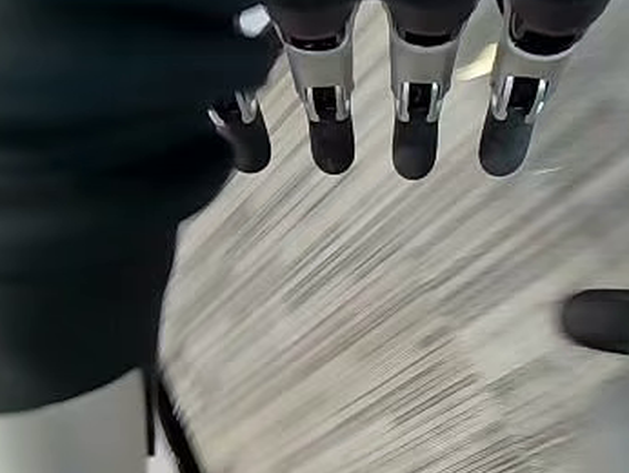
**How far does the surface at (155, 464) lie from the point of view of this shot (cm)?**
90.4

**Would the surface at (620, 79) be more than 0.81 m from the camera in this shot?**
no

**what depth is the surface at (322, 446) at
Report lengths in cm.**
81.1

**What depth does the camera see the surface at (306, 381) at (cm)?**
83.7

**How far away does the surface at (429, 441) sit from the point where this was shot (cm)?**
70.9

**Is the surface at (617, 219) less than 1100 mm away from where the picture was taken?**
yes

